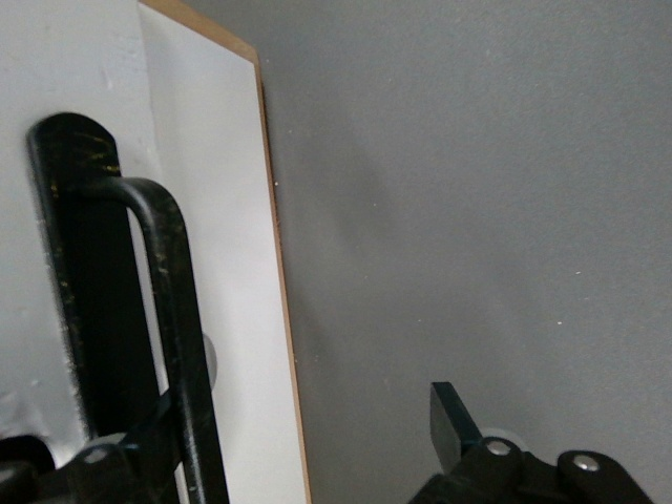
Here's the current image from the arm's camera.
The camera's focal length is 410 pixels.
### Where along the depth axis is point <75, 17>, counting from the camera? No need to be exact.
Around 137 mm.

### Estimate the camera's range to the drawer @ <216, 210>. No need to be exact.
Around 209 mm.

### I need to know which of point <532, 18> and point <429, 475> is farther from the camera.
Point <429, 475>.

